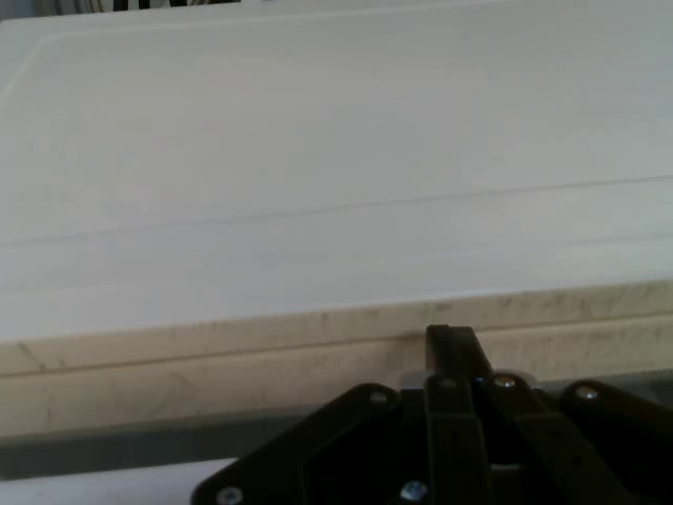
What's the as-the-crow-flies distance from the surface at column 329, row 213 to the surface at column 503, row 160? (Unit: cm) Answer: 7.6 cm
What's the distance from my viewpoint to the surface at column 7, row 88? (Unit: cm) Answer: 34.2 cm
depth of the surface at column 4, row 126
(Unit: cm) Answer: 30.8 cm
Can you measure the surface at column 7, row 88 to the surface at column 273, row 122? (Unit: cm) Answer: 15.4 cm
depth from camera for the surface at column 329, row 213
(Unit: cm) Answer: 24.1 cm
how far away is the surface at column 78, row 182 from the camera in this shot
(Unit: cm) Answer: 26.3 cm
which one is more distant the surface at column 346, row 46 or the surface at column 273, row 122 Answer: the surface at column 346, row 46
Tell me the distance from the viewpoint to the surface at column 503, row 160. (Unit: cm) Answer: 26.0 cm
